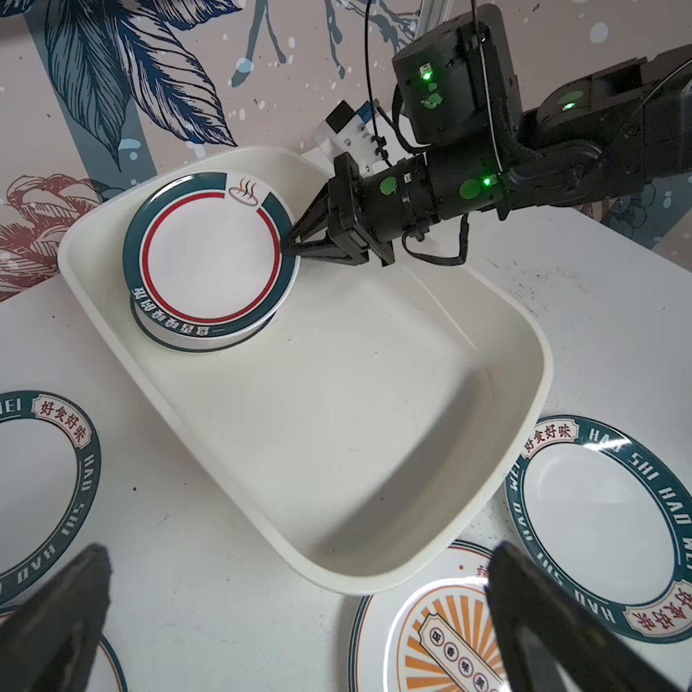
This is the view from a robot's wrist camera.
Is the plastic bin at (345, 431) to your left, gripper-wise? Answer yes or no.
no
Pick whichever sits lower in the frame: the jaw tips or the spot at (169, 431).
the jaw tips
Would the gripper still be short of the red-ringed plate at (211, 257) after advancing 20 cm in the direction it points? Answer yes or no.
yes
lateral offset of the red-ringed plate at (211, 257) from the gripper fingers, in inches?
3.5 in left
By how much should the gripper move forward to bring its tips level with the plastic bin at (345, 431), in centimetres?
25.5 cm
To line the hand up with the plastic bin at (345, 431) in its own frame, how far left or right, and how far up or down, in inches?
2.1 in right and 6.7 in down
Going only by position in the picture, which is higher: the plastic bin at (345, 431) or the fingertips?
the plastic bin at (345, 431)
